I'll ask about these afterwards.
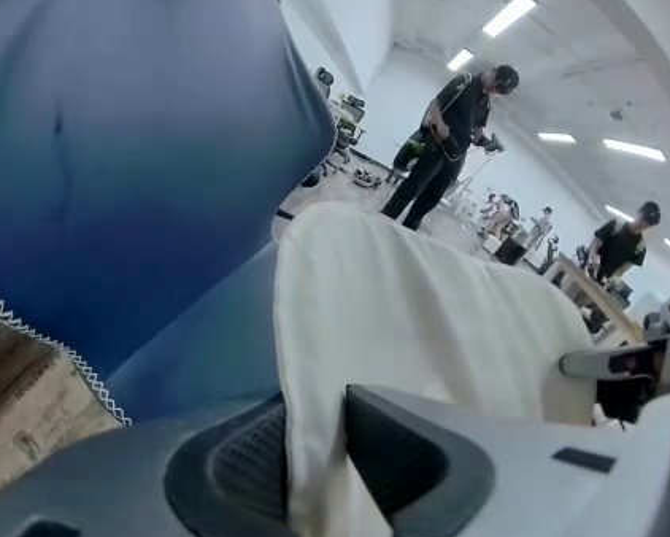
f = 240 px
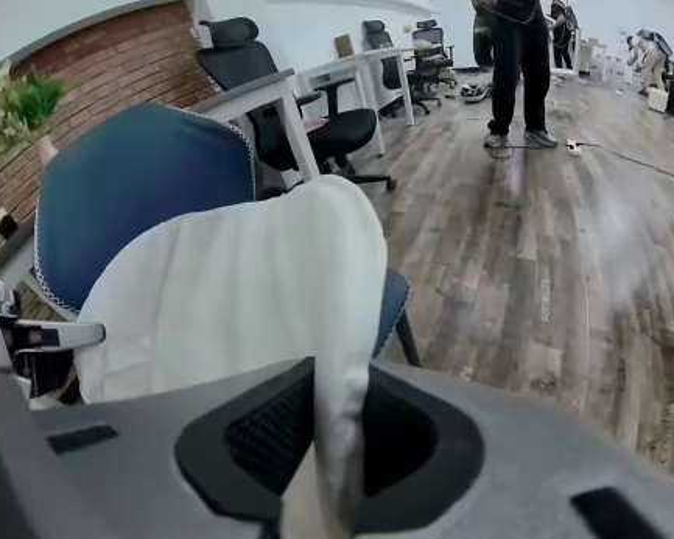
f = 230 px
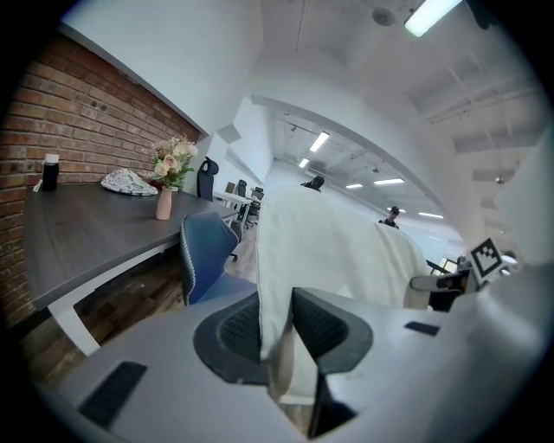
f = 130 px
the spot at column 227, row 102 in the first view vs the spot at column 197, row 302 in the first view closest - The spot at column 227, row 102 in the first view.
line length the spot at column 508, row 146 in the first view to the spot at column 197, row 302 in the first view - 252 inches.
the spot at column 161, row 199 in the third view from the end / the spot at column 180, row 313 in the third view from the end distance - 6 inches.
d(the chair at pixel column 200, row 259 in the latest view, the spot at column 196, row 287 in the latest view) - 5 inches.
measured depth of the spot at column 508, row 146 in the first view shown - 173 inches.
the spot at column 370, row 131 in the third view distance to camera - 52 inches.
